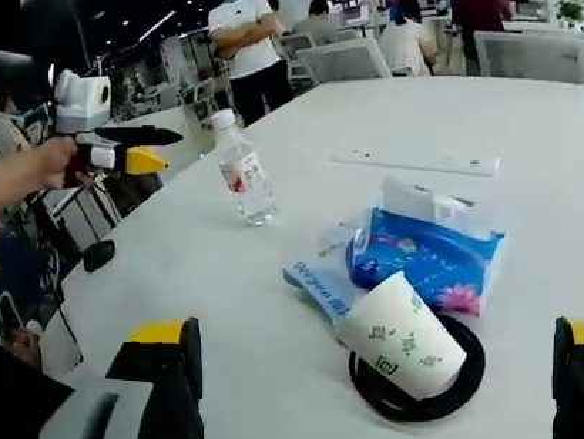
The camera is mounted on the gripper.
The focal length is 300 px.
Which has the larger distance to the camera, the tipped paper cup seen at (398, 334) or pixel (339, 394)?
The more distant is pixel (339, 394).
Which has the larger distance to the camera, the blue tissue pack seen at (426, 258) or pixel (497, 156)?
The more distant is pixel (497, 156).
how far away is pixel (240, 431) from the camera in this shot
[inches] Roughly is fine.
Roughly 9 in from the viewpoint.
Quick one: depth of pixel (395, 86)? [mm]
Around 887 mm.
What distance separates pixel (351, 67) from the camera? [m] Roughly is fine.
Roughly 1.07 m from the viewpoint.
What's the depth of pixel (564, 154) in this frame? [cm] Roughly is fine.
About 35 cm from the camera.
